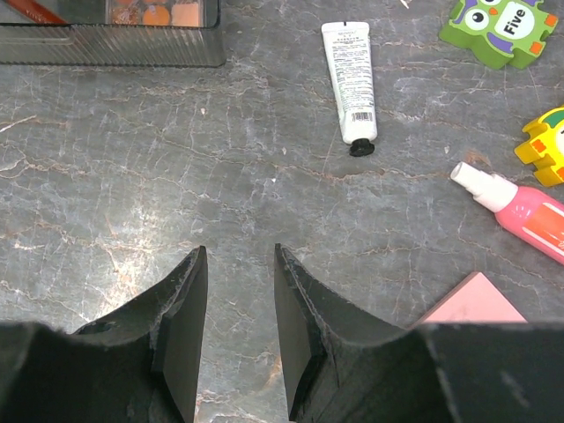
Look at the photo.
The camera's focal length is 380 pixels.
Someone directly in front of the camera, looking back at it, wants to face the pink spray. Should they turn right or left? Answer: left
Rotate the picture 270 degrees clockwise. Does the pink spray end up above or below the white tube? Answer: above
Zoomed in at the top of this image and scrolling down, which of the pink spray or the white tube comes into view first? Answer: the white tube
